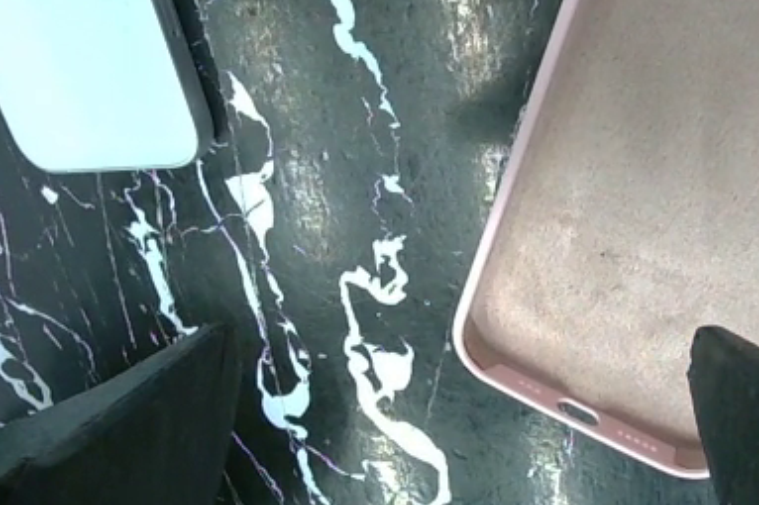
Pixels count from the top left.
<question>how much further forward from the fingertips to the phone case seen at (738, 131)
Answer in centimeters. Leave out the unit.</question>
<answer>3.5</answer>
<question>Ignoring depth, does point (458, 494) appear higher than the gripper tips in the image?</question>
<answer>no</answer>
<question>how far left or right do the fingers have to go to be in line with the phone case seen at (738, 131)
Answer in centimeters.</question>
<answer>right 5.5</answer>
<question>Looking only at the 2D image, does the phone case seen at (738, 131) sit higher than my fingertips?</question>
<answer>yes</answer>
